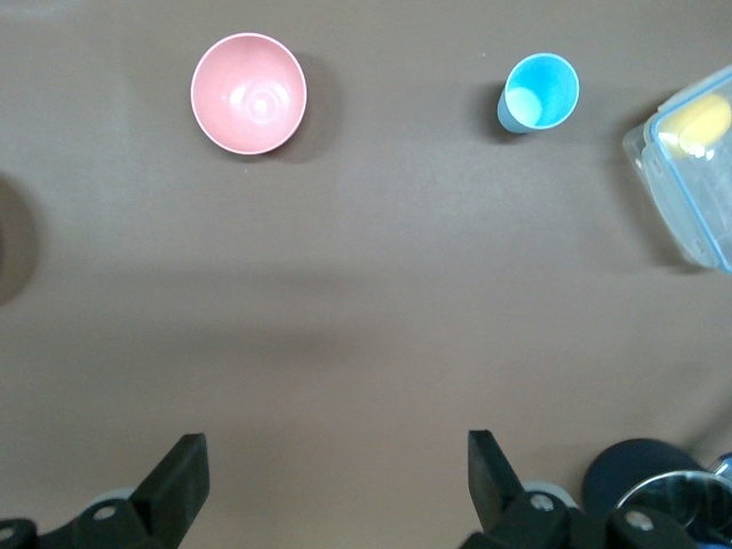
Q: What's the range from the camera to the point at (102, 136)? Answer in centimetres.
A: 57.6
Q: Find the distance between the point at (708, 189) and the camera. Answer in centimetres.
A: 47.1
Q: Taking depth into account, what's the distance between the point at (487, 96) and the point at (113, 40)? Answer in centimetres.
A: 47.8
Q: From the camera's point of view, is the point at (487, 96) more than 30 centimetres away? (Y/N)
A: Y.
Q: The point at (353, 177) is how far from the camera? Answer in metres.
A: 0.564
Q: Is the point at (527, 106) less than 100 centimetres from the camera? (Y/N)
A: Y.
